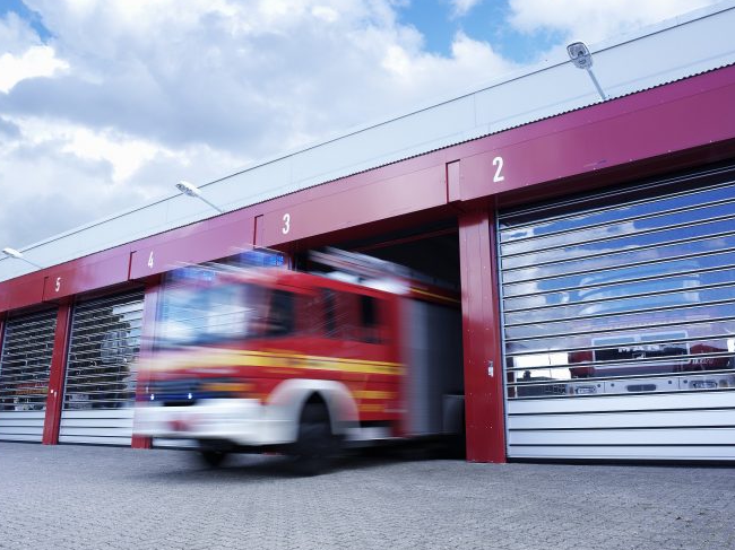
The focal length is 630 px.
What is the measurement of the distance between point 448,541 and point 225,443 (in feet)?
13.6

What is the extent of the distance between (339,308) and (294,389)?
4.94ft

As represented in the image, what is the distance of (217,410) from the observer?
7.66 metres

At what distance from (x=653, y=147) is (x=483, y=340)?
12.2 feet

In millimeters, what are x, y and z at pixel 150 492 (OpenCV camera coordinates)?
(-2390, 2409, 7149)

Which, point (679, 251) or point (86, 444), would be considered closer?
point (679, 251)

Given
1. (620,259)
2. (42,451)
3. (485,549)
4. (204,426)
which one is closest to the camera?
(485,549)

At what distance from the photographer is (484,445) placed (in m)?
9.66

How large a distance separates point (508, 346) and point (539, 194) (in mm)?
2443

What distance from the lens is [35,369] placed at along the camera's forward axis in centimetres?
1927

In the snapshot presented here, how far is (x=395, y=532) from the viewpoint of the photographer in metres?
4.68

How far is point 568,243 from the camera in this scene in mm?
9784

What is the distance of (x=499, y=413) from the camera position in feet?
31.5

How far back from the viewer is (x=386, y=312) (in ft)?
33.7

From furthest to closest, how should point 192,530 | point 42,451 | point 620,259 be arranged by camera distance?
point 42,451 > point 620,259 > point 192,530

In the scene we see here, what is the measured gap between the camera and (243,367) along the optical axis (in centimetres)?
780

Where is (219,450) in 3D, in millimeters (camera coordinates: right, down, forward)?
(-1898, 2255, 8292)

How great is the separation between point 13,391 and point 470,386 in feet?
53.5

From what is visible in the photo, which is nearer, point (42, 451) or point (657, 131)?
point (657, 131)

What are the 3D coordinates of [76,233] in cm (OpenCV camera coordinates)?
(-904, -131, 1994)

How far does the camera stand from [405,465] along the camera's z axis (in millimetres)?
9807

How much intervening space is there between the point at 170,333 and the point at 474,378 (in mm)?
4578

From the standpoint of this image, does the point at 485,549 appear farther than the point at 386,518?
No
